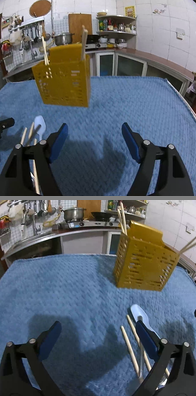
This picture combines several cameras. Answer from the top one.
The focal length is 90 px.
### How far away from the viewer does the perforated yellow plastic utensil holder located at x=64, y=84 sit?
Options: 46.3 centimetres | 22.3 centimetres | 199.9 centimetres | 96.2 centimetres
22.3 centimetres

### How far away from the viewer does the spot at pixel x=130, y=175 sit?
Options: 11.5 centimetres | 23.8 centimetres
11.5 centimetres

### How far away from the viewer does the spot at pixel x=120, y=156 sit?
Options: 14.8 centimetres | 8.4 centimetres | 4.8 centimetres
14.8 centimetres

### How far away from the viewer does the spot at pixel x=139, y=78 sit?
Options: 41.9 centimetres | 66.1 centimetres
41.9 centimetres

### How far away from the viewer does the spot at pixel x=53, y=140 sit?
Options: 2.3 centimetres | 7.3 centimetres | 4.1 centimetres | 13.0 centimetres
7.3 centimetres

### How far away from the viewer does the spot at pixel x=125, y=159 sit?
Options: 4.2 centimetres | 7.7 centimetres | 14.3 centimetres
14.3 centimetres

